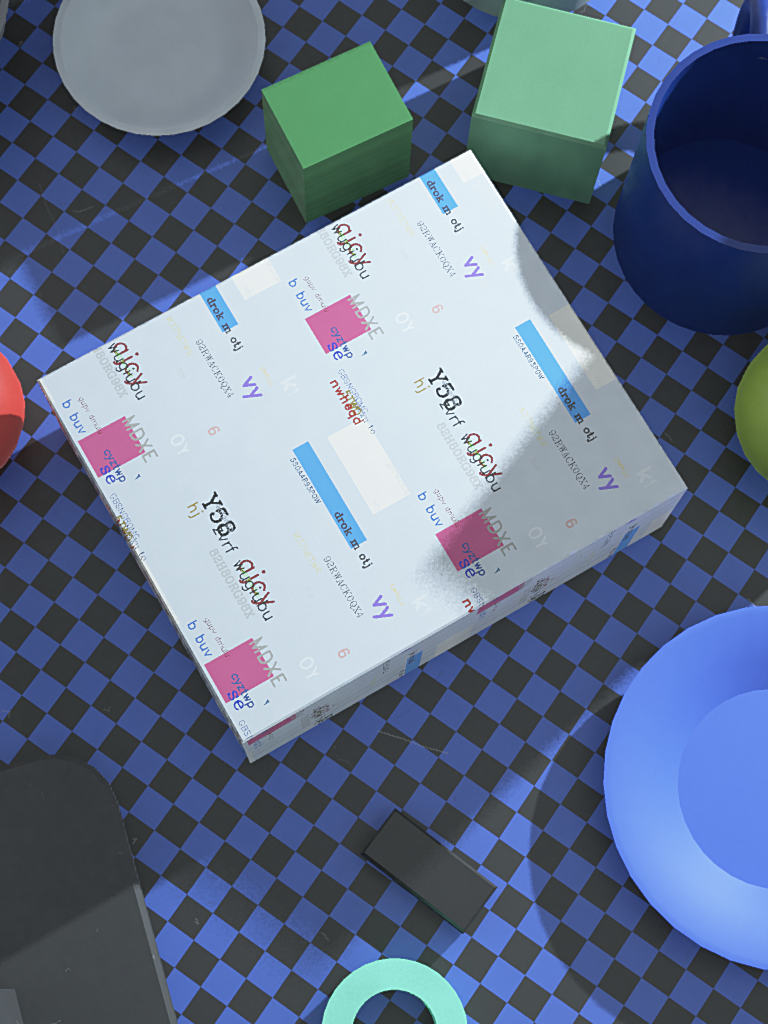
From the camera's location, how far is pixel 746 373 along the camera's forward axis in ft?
2.408

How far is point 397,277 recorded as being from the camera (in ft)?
2.344

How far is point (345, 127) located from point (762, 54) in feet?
0.544

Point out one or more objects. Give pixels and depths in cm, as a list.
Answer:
- bowl (158, 59): 79.9 cm
- block (429, 871): 70.8 cm

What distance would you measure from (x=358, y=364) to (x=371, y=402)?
0.052 feet

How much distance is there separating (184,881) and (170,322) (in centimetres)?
21.6

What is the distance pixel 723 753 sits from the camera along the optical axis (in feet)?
2.392

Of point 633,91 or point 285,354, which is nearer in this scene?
point 285,354

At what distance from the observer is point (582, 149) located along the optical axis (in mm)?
743

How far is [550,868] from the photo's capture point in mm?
720

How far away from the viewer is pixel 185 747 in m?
0.729

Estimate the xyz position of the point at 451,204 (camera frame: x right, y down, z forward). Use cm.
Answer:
(2.6, -12.0, 72.3)

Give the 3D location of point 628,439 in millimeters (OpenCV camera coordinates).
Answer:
(93, -27, 700)

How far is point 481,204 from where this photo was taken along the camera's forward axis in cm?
72.3

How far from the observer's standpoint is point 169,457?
2.279ft

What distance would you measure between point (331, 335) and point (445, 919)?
228 millimetres

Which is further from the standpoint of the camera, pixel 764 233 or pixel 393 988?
pixel 764 233

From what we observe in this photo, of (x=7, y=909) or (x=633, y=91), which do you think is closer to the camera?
(x=7, y=909)
